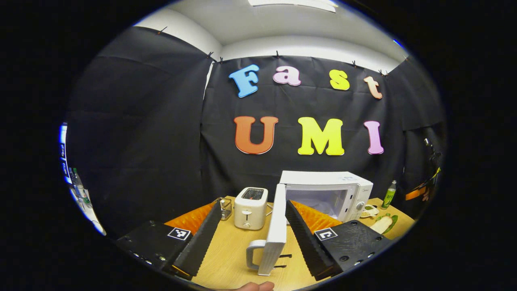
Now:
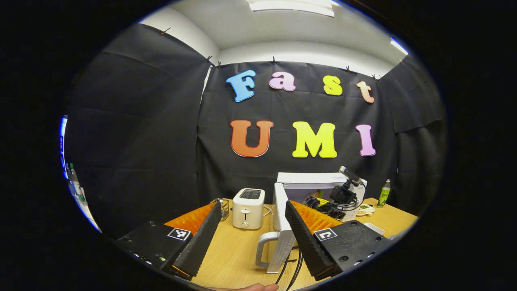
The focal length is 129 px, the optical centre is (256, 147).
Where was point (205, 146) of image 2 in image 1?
[209, 143]
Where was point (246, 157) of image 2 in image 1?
[251, 154]
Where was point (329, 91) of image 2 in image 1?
[336, 86]
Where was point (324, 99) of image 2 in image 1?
[331, 94]
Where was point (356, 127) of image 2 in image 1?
[364, 123]
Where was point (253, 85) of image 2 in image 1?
[256, 80]
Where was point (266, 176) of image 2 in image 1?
[270, 174]
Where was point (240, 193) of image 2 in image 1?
[243, 193]
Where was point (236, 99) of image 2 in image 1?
[240, 95]
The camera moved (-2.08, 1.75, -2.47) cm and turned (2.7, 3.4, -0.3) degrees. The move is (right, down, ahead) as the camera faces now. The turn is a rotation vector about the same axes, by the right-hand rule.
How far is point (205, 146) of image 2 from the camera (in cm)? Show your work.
Same point in image 1: (209, 143)
Lens distortion: small
With the camera's turn undone = (209, 143) rotated by (-2.7, -3.4, 0.3) degrees = (200, 149)
Shift in x = 200 - 205 = -5 px, too small to triangulate
Depth by eye ~ 89.4 cm
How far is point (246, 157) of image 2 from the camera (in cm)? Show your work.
Same point in image 1: (251, 154)
Lens distortion: small
With the camera's turn undone = (251, 154) rotated by (-2.7, -3.4, 0.3) degrees = (243, 160)
Shift in x = 243 - 246 = -3 px, too small to triangulate
Depth by eye ~ 90.1 cm
